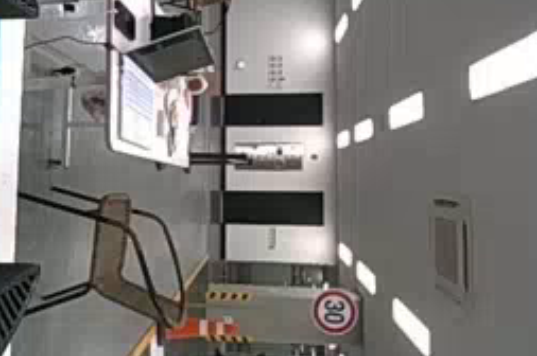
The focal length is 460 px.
**Question:** Judging by the image, how wide do you think the round sign near (336, 312) is? No need to be exact.
**Answer:** I'd say 0.4 m.

**Question:** How far is the round sign near (336, 312) from where the picture was taken? No need to be exact.
**Answer:** It's 4.7 m away.

